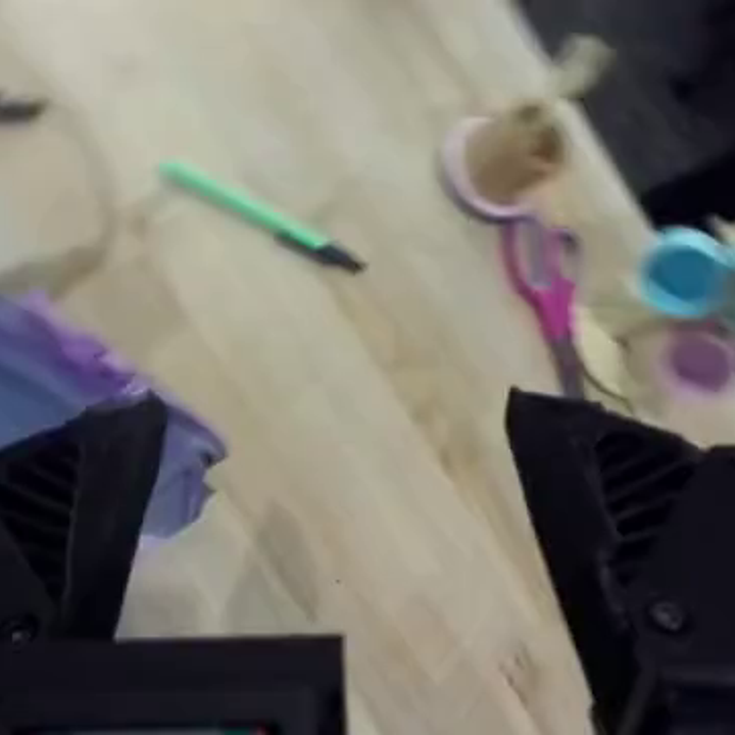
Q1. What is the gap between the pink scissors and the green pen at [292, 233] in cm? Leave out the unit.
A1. 13.0

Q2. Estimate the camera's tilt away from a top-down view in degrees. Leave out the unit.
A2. 32

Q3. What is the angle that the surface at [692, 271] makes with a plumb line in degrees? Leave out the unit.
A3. 0

